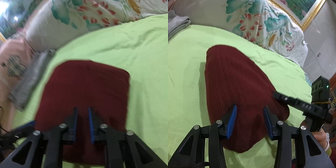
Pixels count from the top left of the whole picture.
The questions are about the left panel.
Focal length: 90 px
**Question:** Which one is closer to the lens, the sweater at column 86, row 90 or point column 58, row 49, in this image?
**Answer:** The sweater at column 86, row 90

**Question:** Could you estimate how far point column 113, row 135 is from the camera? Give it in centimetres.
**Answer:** 6.1 cm

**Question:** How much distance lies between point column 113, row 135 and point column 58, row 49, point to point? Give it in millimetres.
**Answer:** 642 mm

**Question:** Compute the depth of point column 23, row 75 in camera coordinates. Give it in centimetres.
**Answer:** 59.4 cm

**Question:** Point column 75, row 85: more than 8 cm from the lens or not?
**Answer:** Yes

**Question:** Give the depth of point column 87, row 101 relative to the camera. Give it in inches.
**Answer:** 5.4 in

